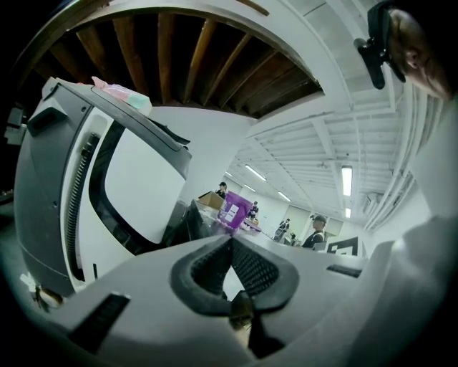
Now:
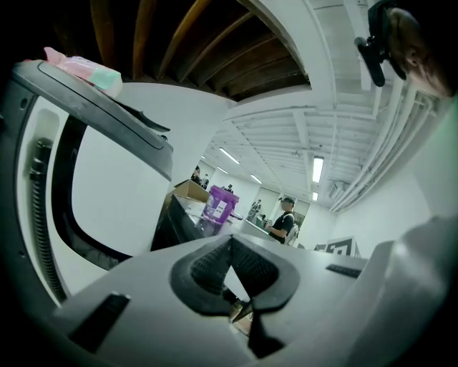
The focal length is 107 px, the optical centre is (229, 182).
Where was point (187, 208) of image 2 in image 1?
[201, 211]
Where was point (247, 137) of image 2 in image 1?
[271, 152]
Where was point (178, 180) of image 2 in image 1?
[202, 192]
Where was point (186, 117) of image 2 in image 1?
[211, 136]
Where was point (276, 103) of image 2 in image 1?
[294, 115]
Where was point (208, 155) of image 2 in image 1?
[235, 173]
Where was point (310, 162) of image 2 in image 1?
[339, 174]
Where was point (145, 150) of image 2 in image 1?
[164, 150]
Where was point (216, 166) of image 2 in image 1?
[243, 184]
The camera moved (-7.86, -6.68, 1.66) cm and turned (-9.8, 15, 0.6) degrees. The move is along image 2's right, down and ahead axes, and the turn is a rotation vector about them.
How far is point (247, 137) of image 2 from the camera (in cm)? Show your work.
Match in image 1: (271, 152)
Lens distortion: small
Corrected for the turn = (271, 152) rotated by (9.8, -15, -0.6) degrees = (242, 133)
Disparity in x = 242 - 247 = -5 px, too small to triangulate
Estimated depth: about 288.2 cm
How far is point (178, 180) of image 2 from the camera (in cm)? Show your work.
Match in image 1: (202, 192)
Lens distortion: small
Corrected for the turn = (202, 192) rotated by (9.8, -15, -0.6) degrees = (169, 174)
Disparity in x = 169 - 178 = -9 px, too small to triangulate
Estimated depth: about 152.1 cm
